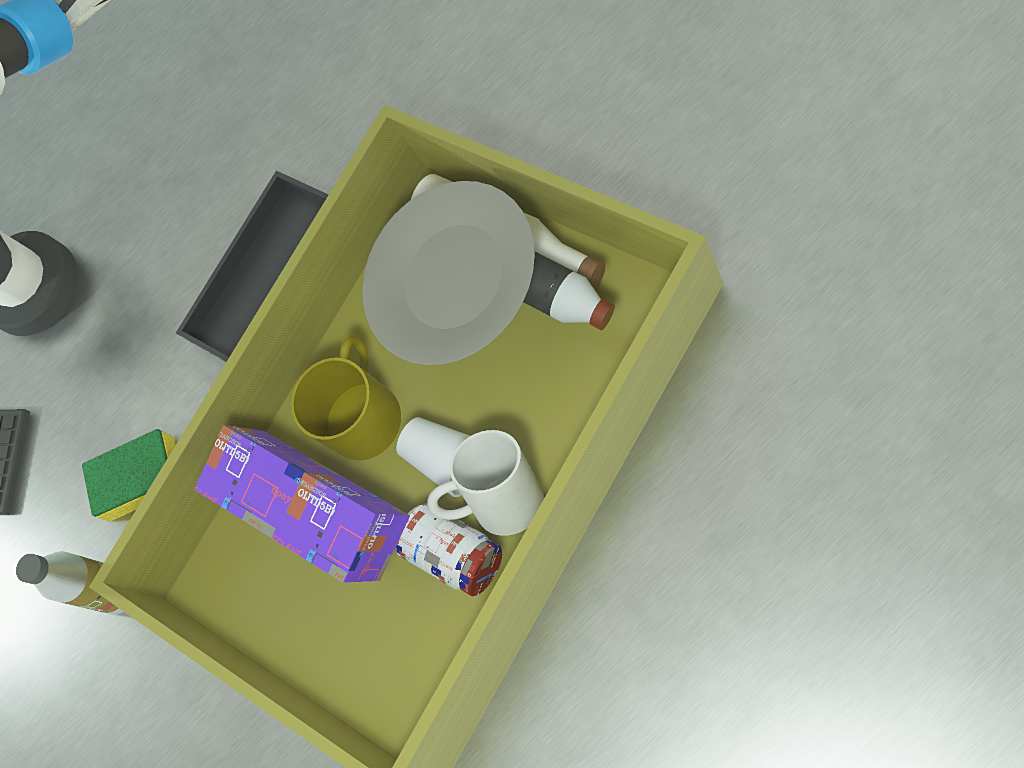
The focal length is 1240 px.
> Is the camera closer to the box at x=302, y=504 than to the sponge at x=125, y=474?
yes
> What's the camera's distance to the jar at x=449, y=551? Round it. Tell me briefly.
124 centimeters.
> Distance of the mug at x=486, y=471 from the lens? Round it. Tell me briefly.
Its depth is about 128 centimeters.
